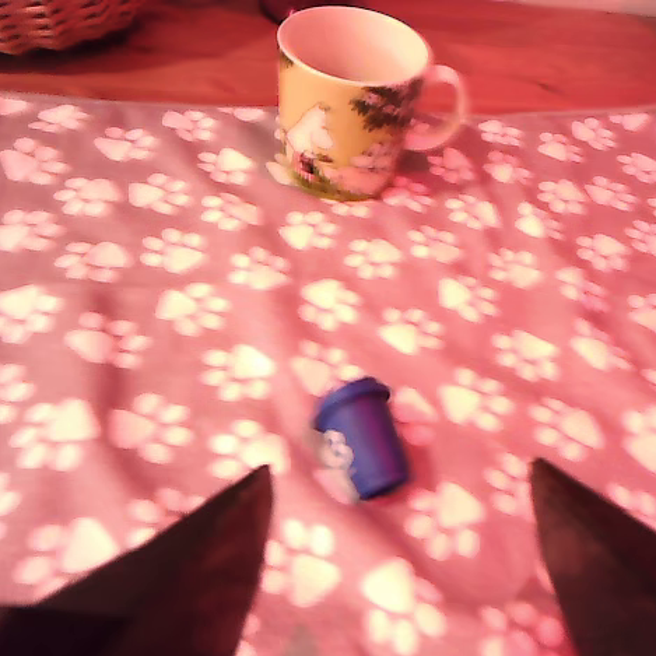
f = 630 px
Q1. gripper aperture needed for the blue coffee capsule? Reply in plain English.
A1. The real-world width of the blue coffee capsule is close to 2.9 cm.

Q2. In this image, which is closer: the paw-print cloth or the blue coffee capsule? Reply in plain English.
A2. Checking the paw-print cloth against the blue coffee capsule, the one with less depth is the blue coffee capsule.

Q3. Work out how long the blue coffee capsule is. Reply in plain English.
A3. The longest side of the blue coffee capsule is approximately 4.7 cm.

